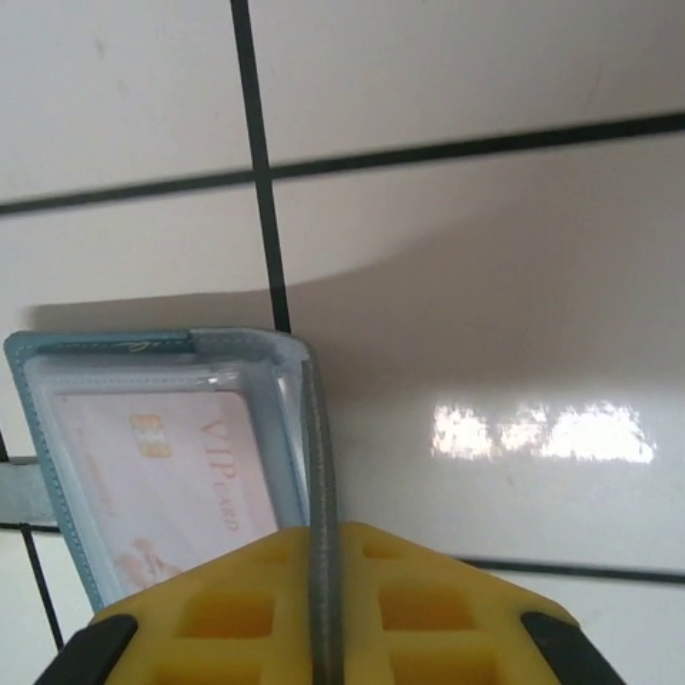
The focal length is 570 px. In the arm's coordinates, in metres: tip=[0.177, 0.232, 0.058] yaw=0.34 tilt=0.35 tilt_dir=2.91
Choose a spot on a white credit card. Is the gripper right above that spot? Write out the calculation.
White credit card: at (166, 463)
Spot straight below the gripper: (383, 434)
Offset right in the picture ≈ -0.051 m
Offset up in the picture ≈ -0.005 m
Picture right, in the arm's axes = (cos(yaw), sin(yaw)) = (cos(0.34), sin(0.34)) = (0.943, 0.333)
Picture up, in the arm's axes = (-sin(yaw), cos(yaw)) = (-0.333, 0.943)
Move = offset right × picture right + offset up × picture up = -0.051 × (0.943, 0.333) + (-0.005) × (-0.333, 0.943) = (-0.046, -0.022) m
Target = tip + move = (0.177, 0.232) + (-0.046, -0.022) = (0.131, 0.210) m
Length of the move = √((-0.046)² + (-0.022)²) = 0.051 m
Lined up (within 0.02 m)? 0.051 ≥ 0.02, so no
